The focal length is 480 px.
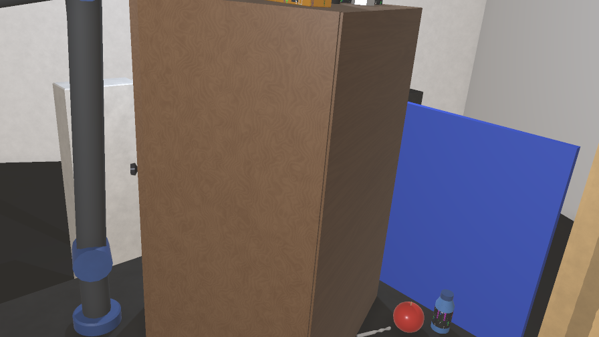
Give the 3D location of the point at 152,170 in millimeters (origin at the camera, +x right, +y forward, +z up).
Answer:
(-246, 798, -3)

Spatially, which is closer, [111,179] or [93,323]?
[93,323]

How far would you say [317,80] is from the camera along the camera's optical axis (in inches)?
24.70

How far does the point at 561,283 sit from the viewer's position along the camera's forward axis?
6.520ft

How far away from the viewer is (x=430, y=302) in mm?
1376

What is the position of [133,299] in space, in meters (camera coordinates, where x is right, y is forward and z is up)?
(-0.415, 1.196, -0.328)

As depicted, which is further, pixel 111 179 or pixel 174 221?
pixel 111 179

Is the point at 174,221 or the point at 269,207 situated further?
the point at 174,221

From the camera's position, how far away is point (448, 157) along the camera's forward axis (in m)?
1.240

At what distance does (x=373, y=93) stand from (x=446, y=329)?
0.671 metres

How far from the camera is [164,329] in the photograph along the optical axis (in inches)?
35.81

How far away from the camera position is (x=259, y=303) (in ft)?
2.587

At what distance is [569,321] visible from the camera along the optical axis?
1.994 meters

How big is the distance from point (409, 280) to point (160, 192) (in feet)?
2.876

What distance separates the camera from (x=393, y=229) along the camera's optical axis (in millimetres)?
1421

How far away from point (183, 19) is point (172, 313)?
0.525 m

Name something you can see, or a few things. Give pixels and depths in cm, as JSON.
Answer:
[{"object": "bottle", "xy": [443, 312], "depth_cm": 114.3}]

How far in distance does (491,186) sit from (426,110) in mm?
255
